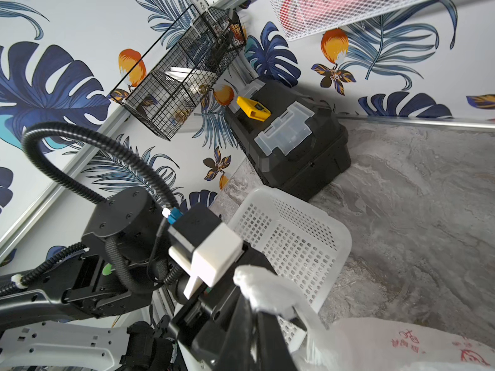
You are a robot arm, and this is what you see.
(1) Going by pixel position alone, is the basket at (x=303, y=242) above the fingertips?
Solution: yes
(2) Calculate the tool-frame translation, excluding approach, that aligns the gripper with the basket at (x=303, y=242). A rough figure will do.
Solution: right: 11 centimetres, then down: 25 centimetres
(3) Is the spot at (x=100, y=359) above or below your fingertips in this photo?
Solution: below
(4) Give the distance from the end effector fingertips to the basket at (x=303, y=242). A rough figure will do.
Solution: 42 centimetres
